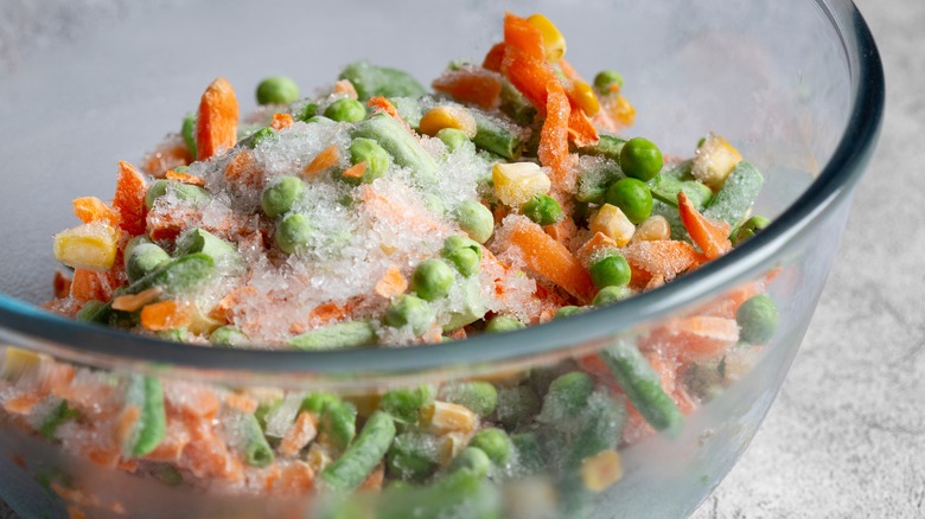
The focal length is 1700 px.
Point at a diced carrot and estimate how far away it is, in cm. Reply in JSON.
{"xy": [550, 260], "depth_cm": 36.7}
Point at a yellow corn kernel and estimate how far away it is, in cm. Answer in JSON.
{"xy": [87, 247], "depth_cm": 36.6}
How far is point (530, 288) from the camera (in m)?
0.36
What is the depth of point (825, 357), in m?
0.45
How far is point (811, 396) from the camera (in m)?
0.44
